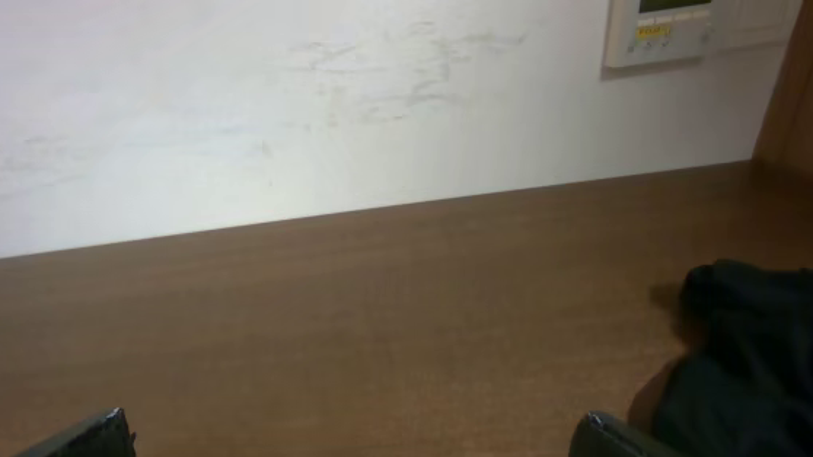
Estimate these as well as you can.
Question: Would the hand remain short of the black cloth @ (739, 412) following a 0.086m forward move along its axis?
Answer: yes

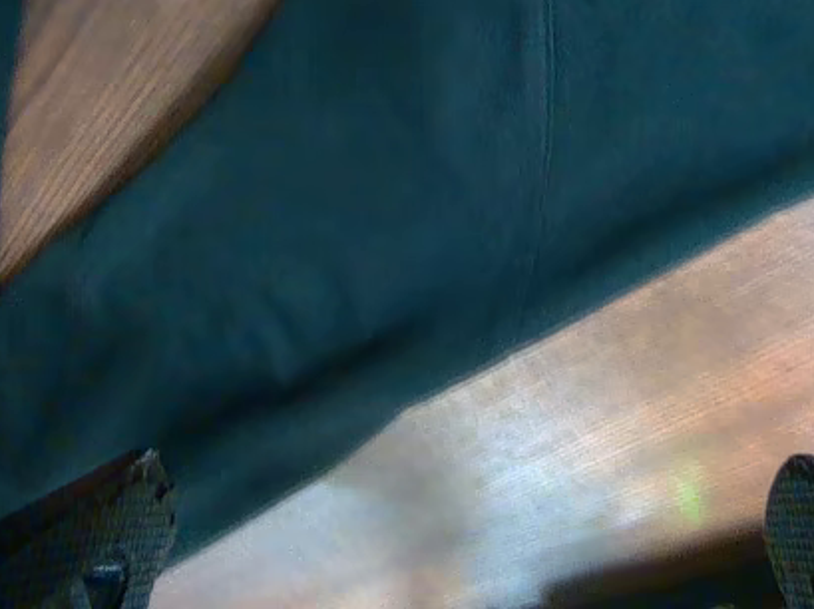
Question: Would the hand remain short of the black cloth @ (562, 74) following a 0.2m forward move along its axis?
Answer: no

